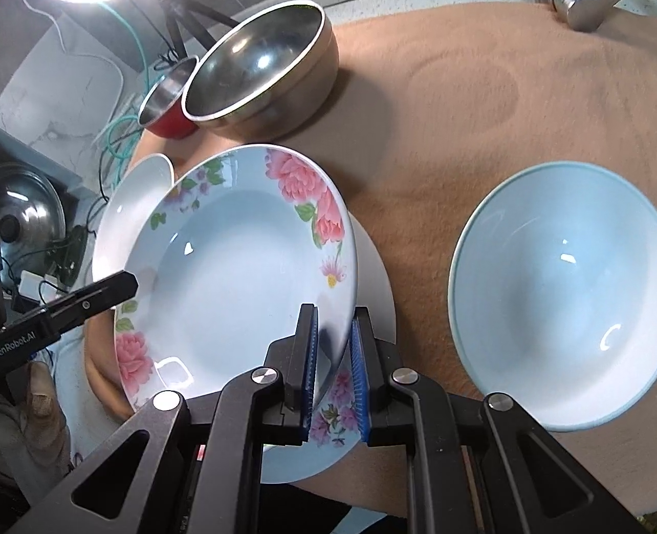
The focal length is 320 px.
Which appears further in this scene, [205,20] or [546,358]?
[205,20]

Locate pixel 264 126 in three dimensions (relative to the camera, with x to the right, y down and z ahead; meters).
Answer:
(-0.047, -0.102, 0.211)

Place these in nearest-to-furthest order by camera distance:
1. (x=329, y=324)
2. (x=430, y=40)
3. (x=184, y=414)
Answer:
1. (x=184, y=414)
2. (x=329, y=324)
3. (x=430, y=40)

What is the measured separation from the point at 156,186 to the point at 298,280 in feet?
0.88

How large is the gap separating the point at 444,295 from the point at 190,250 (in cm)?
16.3

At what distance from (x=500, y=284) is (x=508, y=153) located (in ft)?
0.32

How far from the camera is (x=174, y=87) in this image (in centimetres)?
33.0

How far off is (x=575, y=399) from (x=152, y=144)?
504 mm

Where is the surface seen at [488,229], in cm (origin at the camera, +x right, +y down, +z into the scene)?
(6.6, -1.4, 11.8)

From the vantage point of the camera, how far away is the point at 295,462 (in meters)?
0.14

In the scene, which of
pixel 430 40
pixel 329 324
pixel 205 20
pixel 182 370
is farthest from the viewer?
pixel 205 20

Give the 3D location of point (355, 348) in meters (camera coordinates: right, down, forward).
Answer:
(0.009, 0.027, 0.100)

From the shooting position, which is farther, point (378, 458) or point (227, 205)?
point (227, 205)

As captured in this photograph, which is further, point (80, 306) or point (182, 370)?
point (182, 370)

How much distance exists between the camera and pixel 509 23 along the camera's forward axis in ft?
0.60

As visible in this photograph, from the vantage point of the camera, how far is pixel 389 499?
15.1 centimetres

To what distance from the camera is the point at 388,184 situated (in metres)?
0.20

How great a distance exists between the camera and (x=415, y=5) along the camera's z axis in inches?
11.27

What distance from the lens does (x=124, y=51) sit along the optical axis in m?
0.47

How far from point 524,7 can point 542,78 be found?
0.362 ft

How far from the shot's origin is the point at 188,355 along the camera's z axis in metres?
0.18

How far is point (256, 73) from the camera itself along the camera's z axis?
0.25 meters

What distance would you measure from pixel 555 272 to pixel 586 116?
0.406 feet
